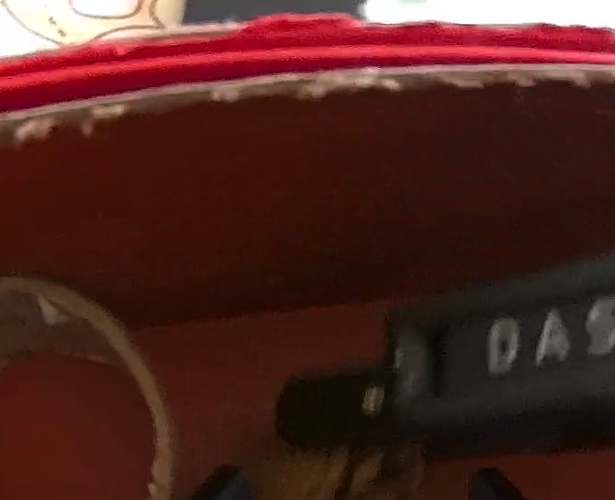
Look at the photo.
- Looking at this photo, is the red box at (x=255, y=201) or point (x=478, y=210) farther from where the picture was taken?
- point (x=478, y=210)
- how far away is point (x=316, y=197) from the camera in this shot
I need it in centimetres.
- 14.6cm
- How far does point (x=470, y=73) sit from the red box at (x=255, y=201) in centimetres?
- 5.3cm
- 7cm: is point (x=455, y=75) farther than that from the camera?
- yes
